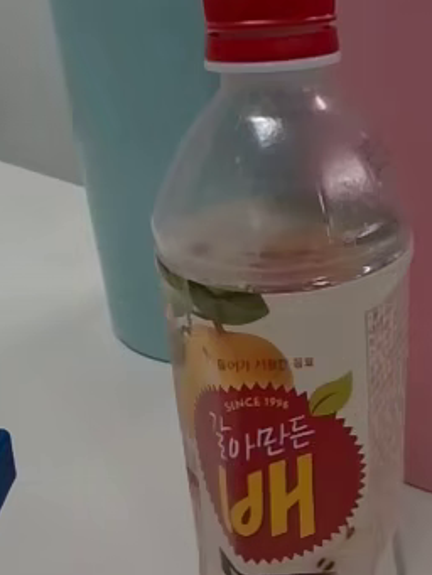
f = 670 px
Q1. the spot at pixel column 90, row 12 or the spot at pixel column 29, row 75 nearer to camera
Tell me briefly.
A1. The spot at pixel column 90, row 12, by the look of it.

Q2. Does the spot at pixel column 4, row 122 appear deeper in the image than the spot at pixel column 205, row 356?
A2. Yes

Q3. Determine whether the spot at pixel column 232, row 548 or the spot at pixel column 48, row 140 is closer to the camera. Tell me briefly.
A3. The spot at pixel column 232, row 548.

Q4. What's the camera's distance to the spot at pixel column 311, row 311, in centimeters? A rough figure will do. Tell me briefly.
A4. Maybe 15 centimetres.

